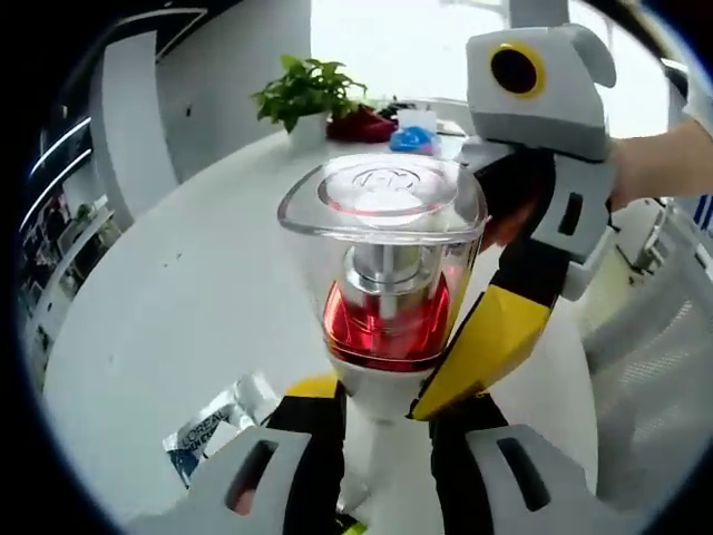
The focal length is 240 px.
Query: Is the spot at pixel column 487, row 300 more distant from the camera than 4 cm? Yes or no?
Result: yes
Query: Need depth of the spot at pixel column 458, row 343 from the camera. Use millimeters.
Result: approximately 68 mm
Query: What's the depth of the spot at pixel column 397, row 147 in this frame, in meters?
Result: approximately 0.609 m
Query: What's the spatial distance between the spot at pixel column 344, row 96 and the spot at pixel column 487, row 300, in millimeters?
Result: approximately 869 mm
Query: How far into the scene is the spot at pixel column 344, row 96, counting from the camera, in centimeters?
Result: approximately 64.8 cm
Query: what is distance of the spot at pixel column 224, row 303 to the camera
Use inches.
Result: approximately 9.2 in
